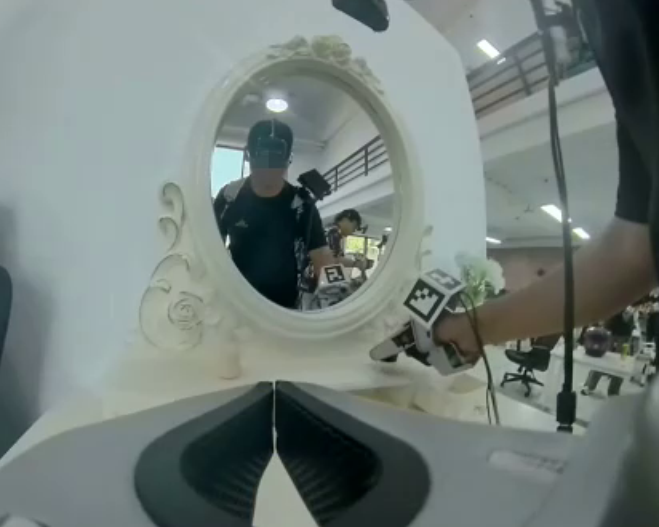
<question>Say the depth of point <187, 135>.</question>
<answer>35.3 cm</answer>
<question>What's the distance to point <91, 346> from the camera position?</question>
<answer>28.5 cm</answer>
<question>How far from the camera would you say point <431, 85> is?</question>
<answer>65.8 cm</answer>
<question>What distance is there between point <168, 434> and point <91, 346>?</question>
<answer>44.3 cm</answer>
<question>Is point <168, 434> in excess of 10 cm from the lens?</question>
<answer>no</answer>
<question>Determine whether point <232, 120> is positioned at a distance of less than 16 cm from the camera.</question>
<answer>no</answer>
